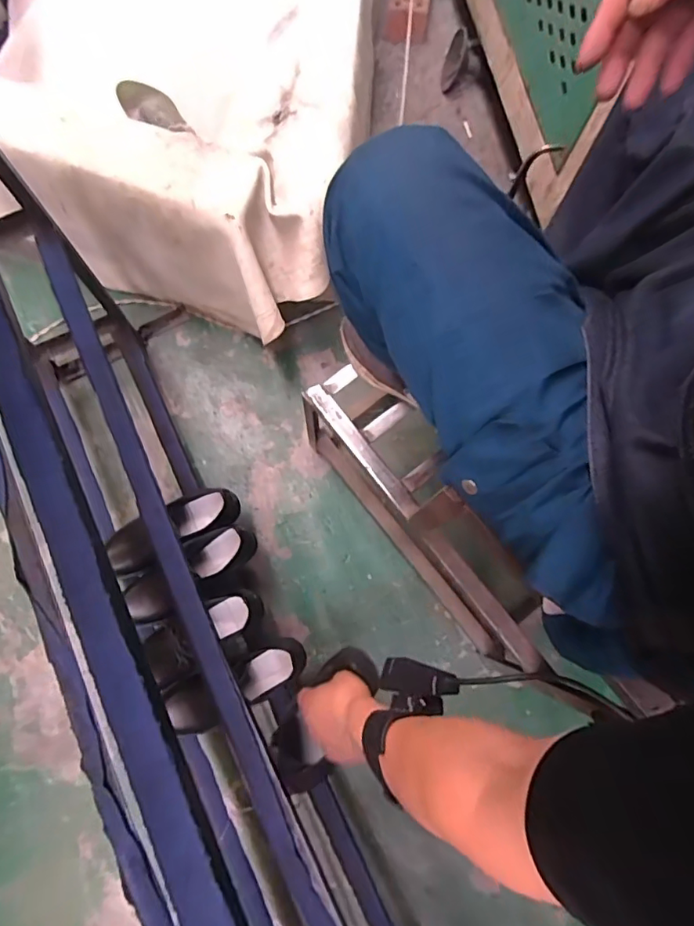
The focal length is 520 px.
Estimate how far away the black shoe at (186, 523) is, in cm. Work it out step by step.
Opposite edges: (109, 560), (235, 495)
True span across the line of sight ≈ 25.5 cm
Span in the image = √((235 − 109)² + (560 − 495)²) = 142 px
Depth = focal length × true span / span in the image = 520 × 25.5 / 142 = 93.4 cm
